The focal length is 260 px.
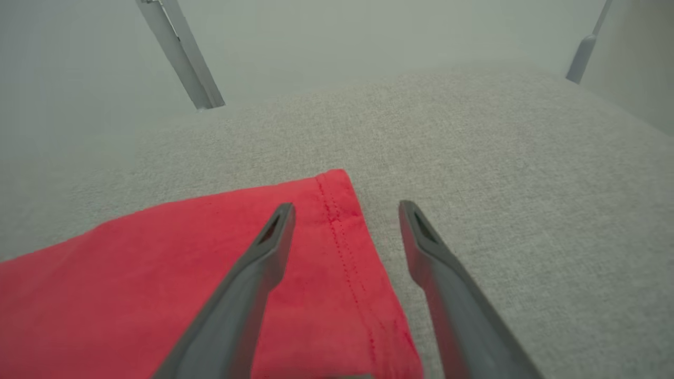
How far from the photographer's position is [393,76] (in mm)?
324

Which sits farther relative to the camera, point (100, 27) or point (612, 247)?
point (100, 27)

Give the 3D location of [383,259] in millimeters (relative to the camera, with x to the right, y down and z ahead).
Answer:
(26, 40, 143)

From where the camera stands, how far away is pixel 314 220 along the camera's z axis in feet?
0.520

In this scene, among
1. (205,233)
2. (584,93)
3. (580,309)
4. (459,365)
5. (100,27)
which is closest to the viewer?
(459,365)

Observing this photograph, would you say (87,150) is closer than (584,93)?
No

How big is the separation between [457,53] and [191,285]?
716 millimetres

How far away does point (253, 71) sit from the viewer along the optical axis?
59.2cm

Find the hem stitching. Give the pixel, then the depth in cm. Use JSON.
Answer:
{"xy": [342, 231], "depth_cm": 15.2}

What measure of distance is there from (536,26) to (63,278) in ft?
2.951

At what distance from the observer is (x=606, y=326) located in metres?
0.107

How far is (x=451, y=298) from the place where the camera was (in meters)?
0.066

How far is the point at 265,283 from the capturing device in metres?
0.077

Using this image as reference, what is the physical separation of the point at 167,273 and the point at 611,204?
0.866ft

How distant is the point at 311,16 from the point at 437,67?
1.103 feet

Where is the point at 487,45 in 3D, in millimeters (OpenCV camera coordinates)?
(363, -346, 615)

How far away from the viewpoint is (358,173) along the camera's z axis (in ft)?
0.625

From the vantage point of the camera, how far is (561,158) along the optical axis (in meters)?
0.181
